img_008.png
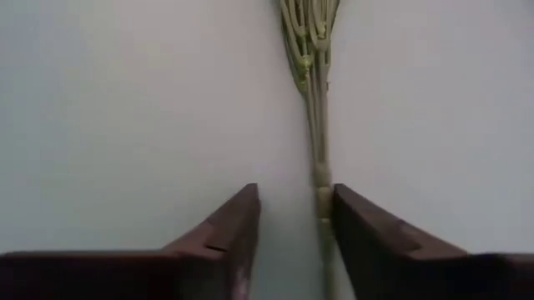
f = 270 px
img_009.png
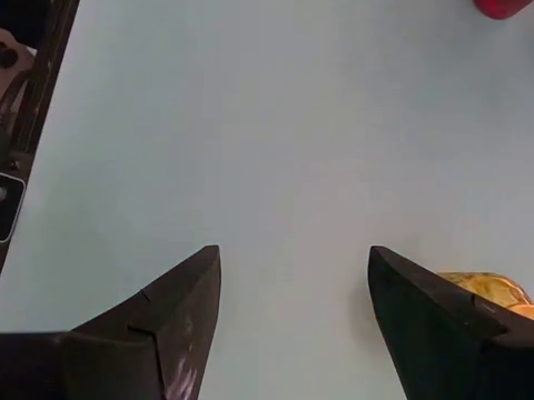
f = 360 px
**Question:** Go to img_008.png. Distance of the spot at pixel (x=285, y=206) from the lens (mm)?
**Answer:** About 104 mm.

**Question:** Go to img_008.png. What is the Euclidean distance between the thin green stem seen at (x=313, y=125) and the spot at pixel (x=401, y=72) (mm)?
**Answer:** About 43 mm.

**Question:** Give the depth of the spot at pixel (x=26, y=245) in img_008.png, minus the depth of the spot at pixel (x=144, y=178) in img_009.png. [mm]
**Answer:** -170 mm.

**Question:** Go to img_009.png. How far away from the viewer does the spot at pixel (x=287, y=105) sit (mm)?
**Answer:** About 286 mm.

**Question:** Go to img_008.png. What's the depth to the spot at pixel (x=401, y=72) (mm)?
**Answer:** About 110 mm.

